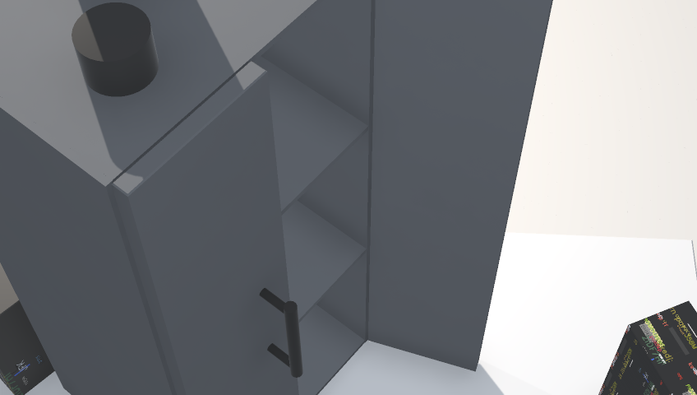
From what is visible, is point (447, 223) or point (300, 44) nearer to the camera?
point (300, 44)

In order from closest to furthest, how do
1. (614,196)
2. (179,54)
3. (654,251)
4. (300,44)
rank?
(179,54) → (300,44) → (654,251) → (614,196)

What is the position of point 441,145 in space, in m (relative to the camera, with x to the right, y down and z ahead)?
(0.076, -0.043, 0.937)

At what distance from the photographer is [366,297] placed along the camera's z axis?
1.19m

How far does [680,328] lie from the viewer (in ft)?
3.42

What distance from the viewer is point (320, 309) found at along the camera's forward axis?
4.228ft

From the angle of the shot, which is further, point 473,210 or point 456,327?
point 456,327

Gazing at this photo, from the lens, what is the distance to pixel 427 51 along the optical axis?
2.785 ft

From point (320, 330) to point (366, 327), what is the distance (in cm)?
5.9

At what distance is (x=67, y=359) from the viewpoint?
3.658ft

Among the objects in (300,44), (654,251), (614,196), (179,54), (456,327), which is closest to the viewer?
(179,54)

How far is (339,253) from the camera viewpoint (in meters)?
1.10

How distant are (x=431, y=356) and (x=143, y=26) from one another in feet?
2.15

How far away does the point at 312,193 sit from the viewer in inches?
43.41

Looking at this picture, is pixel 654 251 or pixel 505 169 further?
pixel 654 251

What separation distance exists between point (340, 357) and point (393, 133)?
38.8 cm

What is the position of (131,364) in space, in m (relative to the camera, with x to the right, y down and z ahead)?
(-0.179, 0.138, 0.945)

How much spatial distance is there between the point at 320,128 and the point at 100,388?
1.187 feet

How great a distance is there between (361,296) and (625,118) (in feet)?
3.97

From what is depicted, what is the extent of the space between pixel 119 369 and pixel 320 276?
0.692ft

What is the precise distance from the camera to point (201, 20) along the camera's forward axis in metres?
0.75

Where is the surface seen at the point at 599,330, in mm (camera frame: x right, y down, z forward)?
(280, 148, 1279)

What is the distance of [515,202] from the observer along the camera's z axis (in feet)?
7.03
